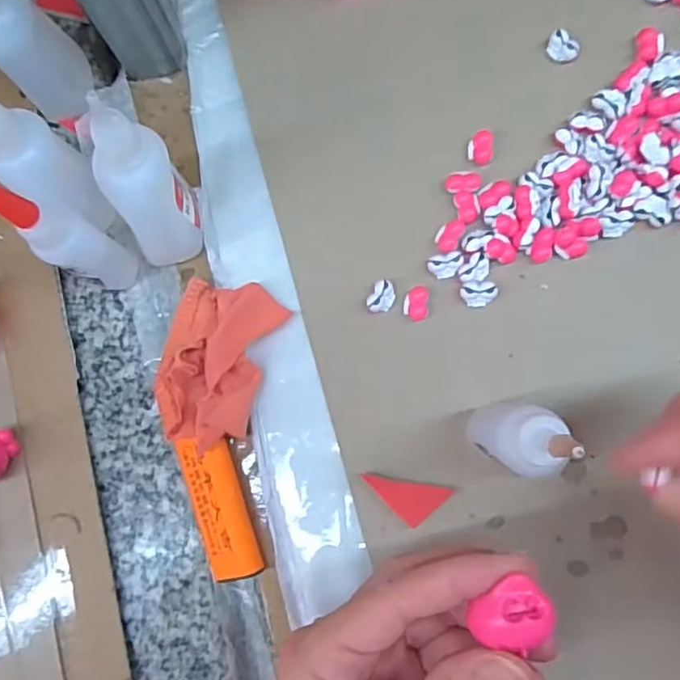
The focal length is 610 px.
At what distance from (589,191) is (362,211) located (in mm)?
94

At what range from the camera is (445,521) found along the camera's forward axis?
0.250 meters

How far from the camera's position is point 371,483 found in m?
0.251

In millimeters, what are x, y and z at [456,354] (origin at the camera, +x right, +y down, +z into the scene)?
(49, 6, 262)

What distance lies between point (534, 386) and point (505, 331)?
0.085 ft

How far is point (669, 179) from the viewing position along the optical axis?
25.5 cm

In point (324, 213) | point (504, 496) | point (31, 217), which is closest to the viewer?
point (31, 217)

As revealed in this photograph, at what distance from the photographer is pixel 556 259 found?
261 millimetres

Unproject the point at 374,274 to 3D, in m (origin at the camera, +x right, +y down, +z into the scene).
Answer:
(0.015, -0.028, 0.269)

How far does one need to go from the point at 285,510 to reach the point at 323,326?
8.1 centimetres

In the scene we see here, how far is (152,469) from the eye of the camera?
0.270 meters

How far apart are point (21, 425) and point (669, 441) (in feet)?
0.841

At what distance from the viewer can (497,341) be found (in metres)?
0.261

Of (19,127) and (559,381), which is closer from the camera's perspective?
(19,127)

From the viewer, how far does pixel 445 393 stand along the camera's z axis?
0.854 feet

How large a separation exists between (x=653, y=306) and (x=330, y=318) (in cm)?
13.3

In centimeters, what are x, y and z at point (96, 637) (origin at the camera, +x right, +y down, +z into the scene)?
(-10.6, 12.9, 25.2)

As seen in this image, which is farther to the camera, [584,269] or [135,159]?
[584,269]

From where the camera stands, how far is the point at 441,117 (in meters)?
0.283

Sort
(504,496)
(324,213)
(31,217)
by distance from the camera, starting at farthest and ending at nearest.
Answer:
(324,213) > (504,496) > (31,217)

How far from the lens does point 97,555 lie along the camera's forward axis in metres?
0.258

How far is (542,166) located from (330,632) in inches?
8.08

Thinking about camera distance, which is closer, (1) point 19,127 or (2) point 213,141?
(1) point 19,127
